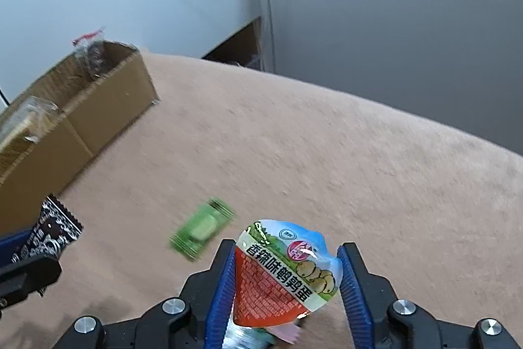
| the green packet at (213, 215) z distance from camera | 20.3 cm |
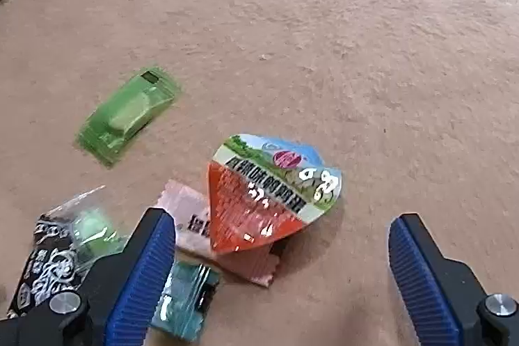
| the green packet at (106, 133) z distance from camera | 16.9 cm |
